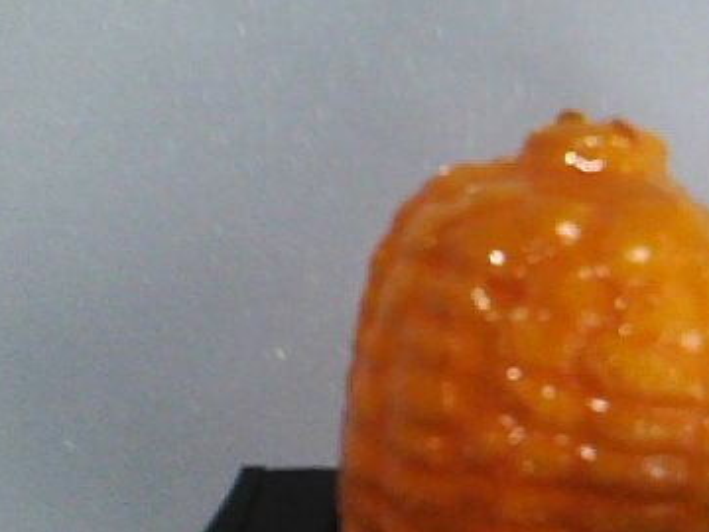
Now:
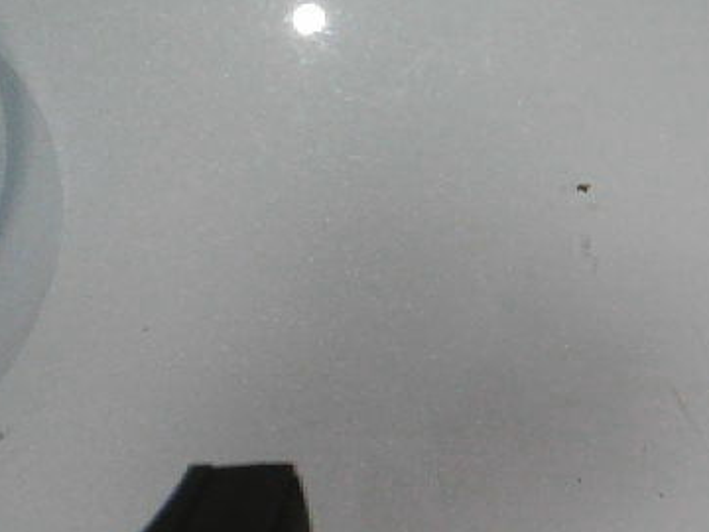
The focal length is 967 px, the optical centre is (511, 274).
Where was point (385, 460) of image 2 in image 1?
out of view
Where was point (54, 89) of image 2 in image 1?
out of view
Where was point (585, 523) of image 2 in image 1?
out of view
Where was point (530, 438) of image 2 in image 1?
out of view
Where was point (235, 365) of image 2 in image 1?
out of view
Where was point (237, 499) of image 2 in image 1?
on the gripper
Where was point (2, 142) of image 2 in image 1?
out of view
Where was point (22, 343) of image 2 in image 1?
out of view
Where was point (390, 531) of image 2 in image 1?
out of view
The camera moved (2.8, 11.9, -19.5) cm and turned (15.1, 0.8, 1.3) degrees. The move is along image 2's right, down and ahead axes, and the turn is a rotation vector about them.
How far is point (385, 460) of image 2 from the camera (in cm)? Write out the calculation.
Same point in image 1: out of view, so can't triangulate
Depth ≈ 31.0 cm
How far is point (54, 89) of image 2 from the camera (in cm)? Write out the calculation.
Same point in image 1: out of view, so can't triangulate
Depth ≈ 34.8 cm
